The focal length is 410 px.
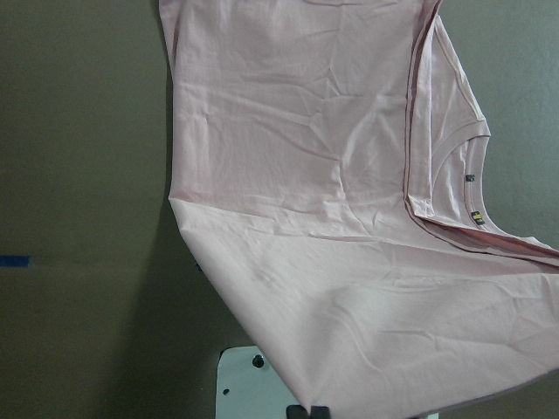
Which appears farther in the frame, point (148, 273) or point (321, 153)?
point (321, 153)

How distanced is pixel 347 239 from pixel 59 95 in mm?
306

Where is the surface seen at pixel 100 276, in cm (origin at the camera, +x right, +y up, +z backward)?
(-16.9, -6.1, -38.2)

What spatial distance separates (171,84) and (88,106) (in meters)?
0.078

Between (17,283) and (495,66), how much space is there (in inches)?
22.54

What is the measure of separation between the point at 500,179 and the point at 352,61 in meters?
0.243

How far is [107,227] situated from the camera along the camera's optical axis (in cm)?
38.1

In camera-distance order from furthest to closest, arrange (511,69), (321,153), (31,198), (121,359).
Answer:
1. (511,69)
2. (321,153)
3. (121,359)
4. (31,198)

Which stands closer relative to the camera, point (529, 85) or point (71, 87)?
point (71, 87)

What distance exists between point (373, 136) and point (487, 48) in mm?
193

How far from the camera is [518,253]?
434 mm

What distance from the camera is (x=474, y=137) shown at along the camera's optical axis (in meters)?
0.494

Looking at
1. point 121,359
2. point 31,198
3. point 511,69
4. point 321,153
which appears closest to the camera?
point 31,198

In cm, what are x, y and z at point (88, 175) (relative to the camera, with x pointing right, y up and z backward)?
(-17.6, 3.4, -37.4)

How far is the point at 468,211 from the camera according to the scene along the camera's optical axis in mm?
496

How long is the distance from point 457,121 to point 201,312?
1.203 feet

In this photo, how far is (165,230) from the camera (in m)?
0.396

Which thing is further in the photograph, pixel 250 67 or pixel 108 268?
pixel 250 67

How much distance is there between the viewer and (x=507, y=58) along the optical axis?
503 mm

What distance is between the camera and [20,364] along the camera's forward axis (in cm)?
36.5

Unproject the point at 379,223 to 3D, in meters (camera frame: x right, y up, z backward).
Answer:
(0.110, -0.013, -0.450)

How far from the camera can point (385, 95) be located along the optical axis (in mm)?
456

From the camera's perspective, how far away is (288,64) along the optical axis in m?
0.421
